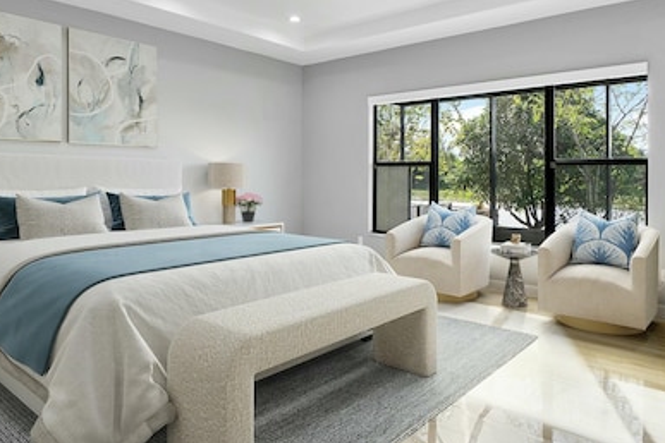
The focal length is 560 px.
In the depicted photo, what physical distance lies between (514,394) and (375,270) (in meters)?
1.10

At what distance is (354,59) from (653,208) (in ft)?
10.9

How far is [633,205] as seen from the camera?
4554 mm

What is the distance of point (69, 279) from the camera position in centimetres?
248

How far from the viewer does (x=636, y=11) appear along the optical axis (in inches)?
166

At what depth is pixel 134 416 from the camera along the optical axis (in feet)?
7.13

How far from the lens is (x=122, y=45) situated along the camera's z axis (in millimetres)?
4773

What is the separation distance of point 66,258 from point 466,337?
8.11 ft

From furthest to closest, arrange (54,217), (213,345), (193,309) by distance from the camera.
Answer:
(54,217), (193,309), (213,345)

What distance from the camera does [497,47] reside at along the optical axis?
198 inches

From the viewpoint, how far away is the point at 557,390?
9.75 feet

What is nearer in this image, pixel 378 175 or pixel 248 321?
pixel 248 321

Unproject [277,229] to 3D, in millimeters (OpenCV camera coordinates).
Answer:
(-540, 63, 5520)

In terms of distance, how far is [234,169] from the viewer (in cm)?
549

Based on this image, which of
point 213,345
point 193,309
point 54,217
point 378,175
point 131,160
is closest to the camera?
point 213,345

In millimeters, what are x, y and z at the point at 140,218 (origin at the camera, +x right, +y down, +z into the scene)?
(-1442, -29, 4219)

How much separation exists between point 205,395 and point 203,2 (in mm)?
3822

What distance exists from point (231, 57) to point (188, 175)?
135 cm

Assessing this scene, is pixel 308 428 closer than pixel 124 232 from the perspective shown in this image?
Yes

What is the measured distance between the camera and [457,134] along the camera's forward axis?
5605mm

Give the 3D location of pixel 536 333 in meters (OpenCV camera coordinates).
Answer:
(1.39, 0.75, 3.90)

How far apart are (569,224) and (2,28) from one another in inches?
180
